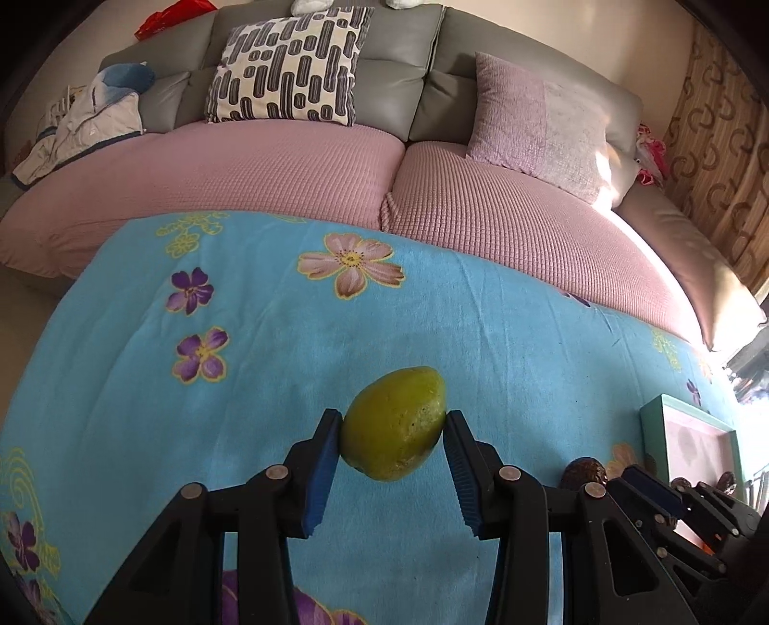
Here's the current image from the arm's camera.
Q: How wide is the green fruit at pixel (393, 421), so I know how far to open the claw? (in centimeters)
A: ~3.5 cm
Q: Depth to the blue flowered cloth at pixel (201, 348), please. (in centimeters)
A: ~16.6 cm
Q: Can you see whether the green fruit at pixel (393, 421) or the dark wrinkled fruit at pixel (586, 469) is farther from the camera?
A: the dark wrinkled fruit
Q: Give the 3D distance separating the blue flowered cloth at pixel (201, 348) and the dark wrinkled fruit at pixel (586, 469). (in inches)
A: ~10.4 in
